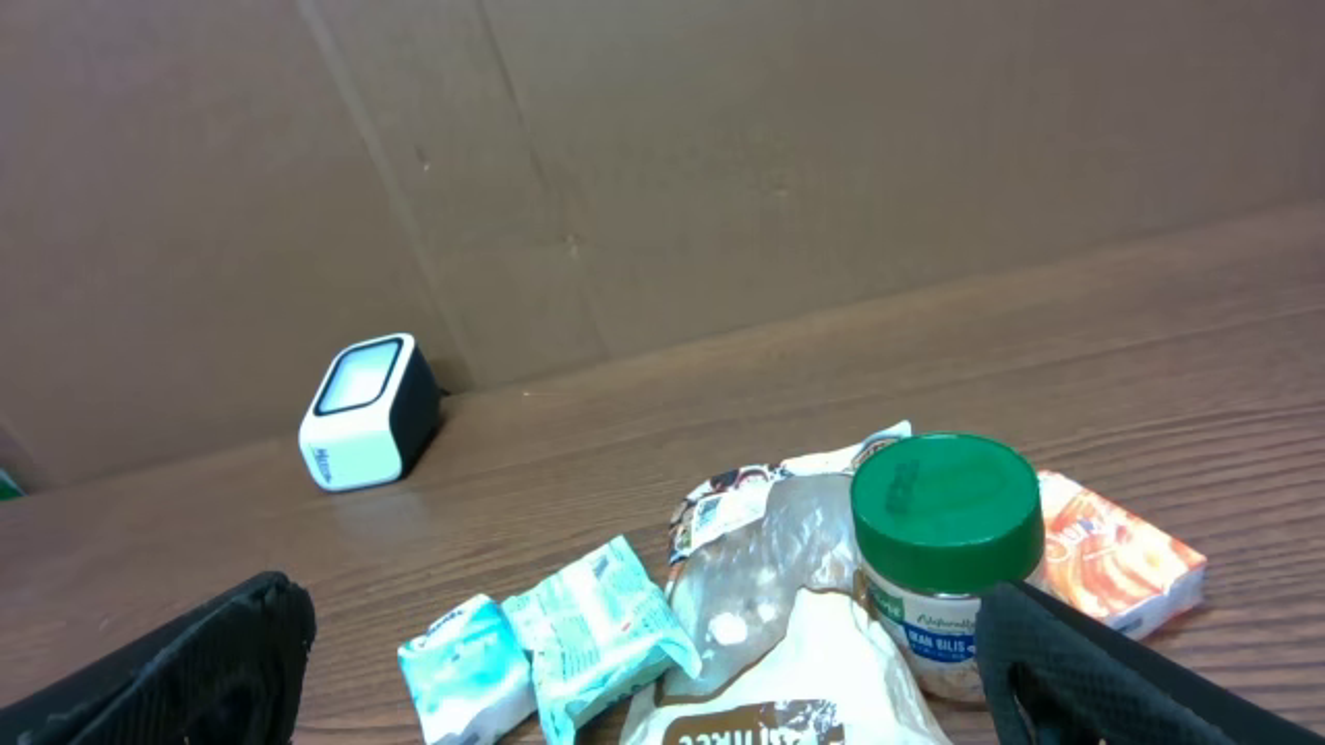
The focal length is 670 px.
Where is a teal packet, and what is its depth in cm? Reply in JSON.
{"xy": [605, 640], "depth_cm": 30.0}
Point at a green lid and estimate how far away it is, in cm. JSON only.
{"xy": [945, 487], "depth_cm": 24.3}
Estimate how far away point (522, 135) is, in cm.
56.9
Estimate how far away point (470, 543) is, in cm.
44.9
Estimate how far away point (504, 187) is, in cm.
59.2
